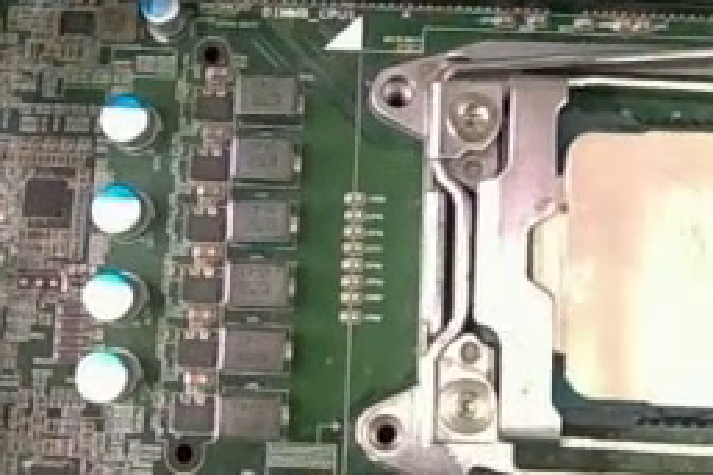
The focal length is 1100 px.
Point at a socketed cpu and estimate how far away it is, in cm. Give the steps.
Pixel: (686, 265)
Endpoints: (674, 131), (674, 404)
Span in pixels = 404 − 131 = 273 px
True span ≈ 4.3 cm
Distance = focal length × true span / span in pixels = 1100 × 4.3 / 273 = 17.3 cm
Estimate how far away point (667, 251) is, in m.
0.177
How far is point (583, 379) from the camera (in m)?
0.173
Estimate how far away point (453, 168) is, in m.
0.184
